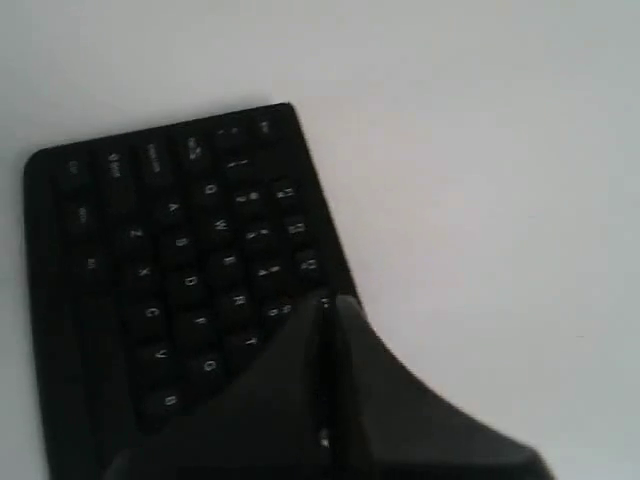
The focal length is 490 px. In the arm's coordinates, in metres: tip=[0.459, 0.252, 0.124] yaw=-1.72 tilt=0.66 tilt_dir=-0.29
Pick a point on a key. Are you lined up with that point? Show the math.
Key: at (154, 157)
Where the gripper would land if it went straight down: (289, 362)
Offset right in the picture ≈ -0.070 m
Offset up in the picture ≈ 0.096 m
Picture right, in the arm's axes = (cos(yaw), sin(yaw)) = (cos(-1.72), sin(-1.72)) = (-0.149, -0.989)
Picture up, in the arm's axes = (-sin(yaw), cos(yaw)) = (0.989, -0.149)
Move = offset right × picture right + offset up × picture up = -0.070 × (-0.149, -0.989) + 0.096 × (0.989, -0.149) = (0.105, 0.055) m
Target = tip + move = (0.459, 0.252) + (0.105, 0.055) = (0.564, 0.307) m
Distance to move = √(0.105² + 0.055²) = 0.119 m
Lined up (within 0.02 m)? 0.119 ≥ 0.02, so no
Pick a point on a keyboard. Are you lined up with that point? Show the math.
Keyboard: at (178, 237)
Where the gripper would land if it went straight down: (289, 362)
Offset right in the picture ≈ -0.055 m
Offset up in the picture ≈ 0.055 m
Picture right, in the arm's axes = (cos(yaw), sin(yaw)) = (cos(-1.72), sin(-1.72)) = (-0.149, -0.989)
Picture up, in the arm's axes = (-sin(yaw), cos(yaw)) = (0.989, -0.149)
Move = offset right × picture right + offset up × picture up = -0.055 × (-0.149, -0.989) + 0.055 × (0.989, -0.149) = (0.063, 0.046) m
Target = tip + move = (0.459, 0.252) + (0.063, 0.046) = (0.522, 0.298) m
Distance to move = √(0.063² + 0.046²) = 0.078 m
Lined up (within 0.02 m)? 0.078 ≥ 0.02, so no
